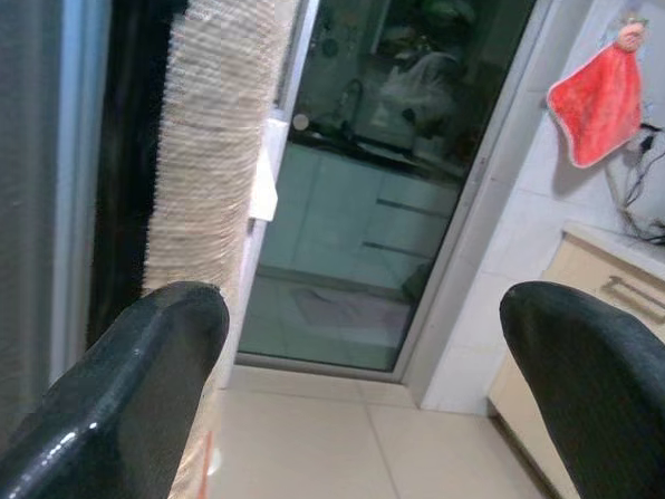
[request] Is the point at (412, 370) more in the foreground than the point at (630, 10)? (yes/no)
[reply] No
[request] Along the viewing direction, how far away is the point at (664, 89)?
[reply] 1056 mm from the camera.
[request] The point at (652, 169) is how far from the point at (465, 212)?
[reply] About 463 mm.
